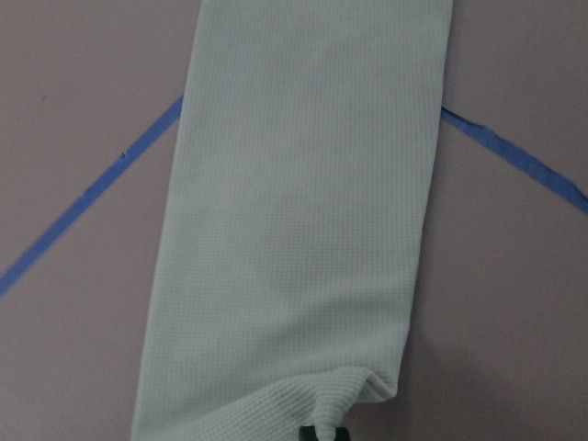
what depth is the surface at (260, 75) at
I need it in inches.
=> Roughly 10.0 inches.
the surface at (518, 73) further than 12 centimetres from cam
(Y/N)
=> Y.
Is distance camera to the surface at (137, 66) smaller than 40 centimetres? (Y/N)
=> Y.
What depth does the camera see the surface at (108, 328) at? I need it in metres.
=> Roughly 0.223 metres.
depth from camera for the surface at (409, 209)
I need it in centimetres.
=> Roughly 21.2 centimetres.
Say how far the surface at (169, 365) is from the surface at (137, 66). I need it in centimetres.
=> Roughly 18.6 centimetres.
